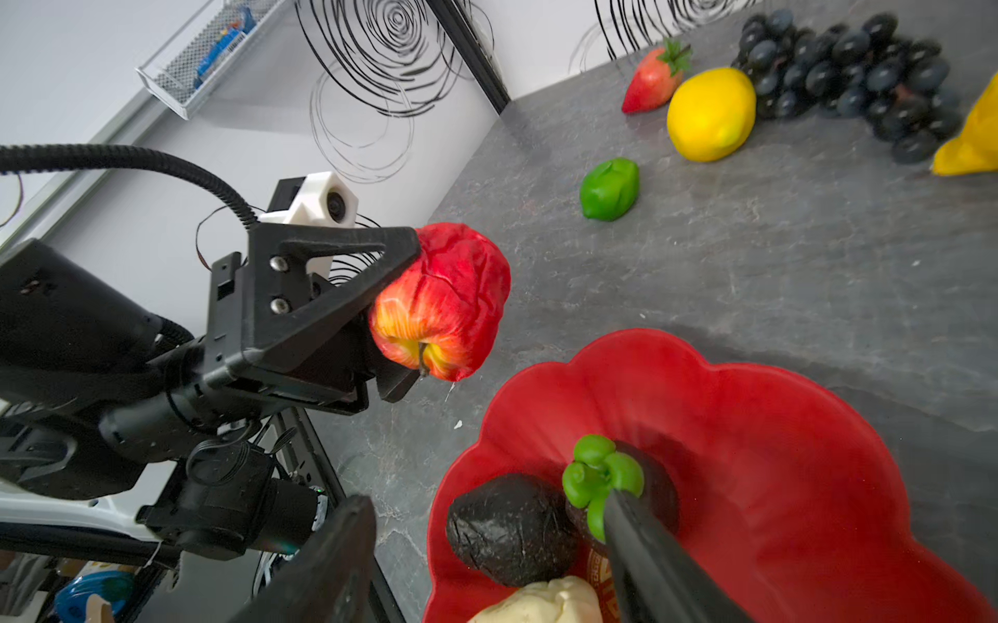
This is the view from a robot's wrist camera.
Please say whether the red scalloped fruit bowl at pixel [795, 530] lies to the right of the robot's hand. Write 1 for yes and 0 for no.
1
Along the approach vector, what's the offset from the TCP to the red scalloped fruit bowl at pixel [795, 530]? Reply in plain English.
Approx. 3.8 centimeters.
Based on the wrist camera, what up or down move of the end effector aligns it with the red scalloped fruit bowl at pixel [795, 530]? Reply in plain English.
7.2 centimeters down in the wrist view.
